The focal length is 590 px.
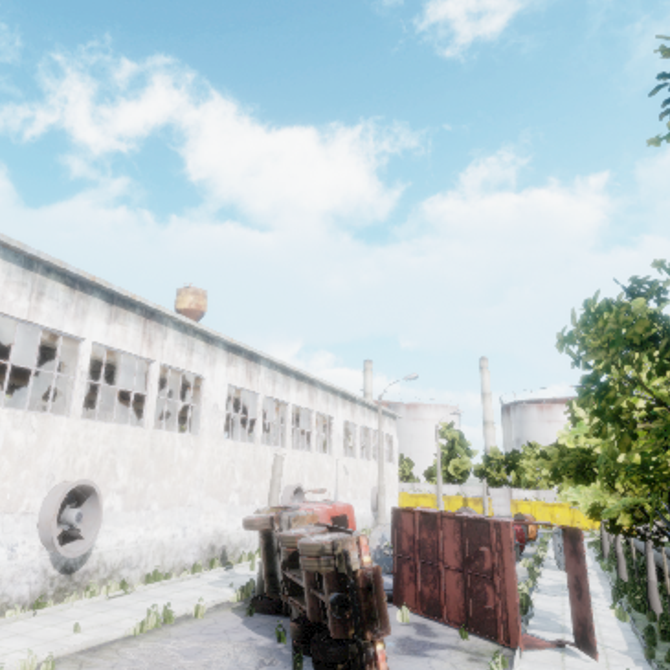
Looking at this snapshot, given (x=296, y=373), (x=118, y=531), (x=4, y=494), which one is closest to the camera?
(x=4, y=494)

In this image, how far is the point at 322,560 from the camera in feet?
46.6

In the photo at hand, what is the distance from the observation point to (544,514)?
6888 cm

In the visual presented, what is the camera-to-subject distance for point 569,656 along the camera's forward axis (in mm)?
17633

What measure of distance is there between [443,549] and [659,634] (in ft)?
21.4

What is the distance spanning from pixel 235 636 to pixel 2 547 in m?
6.83

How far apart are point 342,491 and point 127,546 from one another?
2436 cm

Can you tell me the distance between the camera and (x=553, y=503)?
226 feet

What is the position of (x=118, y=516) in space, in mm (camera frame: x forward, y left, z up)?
(20870, 7778, -6293)

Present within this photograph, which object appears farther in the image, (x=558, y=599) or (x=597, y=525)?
(x=597, y=525)

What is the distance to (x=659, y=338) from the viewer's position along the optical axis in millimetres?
17159

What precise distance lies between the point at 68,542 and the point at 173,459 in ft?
19.6

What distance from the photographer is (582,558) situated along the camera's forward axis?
689 inches

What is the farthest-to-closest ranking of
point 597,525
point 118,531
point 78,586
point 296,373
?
point 597,525 > point 296,373 > point 118,531 > point 78,586

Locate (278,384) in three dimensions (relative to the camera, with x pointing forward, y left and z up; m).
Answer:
(34.42, 3.56, -2.69)

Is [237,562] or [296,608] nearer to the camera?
[296,608]

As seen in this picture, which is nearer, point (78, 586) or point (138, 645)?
point (138, 645)

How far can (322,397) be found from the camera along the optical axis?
136 ft

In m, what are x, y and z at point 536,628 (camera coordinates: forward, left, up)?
(20.56, -5.94, -8.83)

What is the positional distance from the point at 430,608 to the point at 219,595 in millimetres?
7020

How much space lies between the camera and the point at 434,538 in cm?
2066

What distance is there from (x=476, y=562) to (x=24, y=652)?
12.3 meters

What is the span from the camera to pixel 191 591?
21522 millimetres
